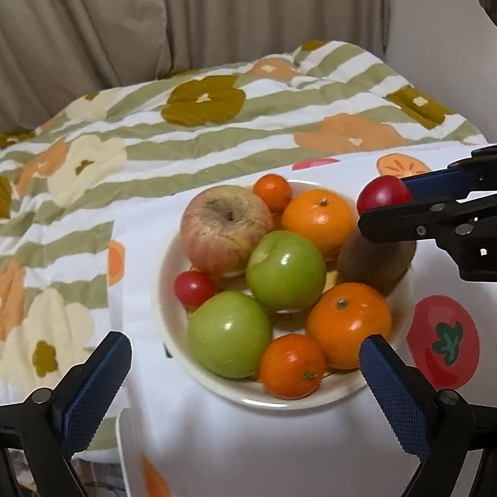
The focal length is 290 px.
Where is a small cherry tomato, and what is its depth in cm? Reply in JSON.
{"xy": [194, 288], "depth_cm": 20.9}
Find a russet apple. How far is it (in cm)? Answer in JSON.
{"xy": [226, 236], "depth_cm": 19.5}
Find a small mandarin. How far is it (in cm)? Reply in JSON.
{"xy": [292, 366], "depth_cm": 14.9}
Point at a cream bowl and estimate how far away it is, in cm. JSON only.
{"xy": [167, 324], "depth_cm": 19.5}
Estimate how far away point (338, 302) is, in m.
0.171
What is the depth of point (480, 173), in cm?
12.1
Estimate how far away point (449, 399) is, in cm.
6.5
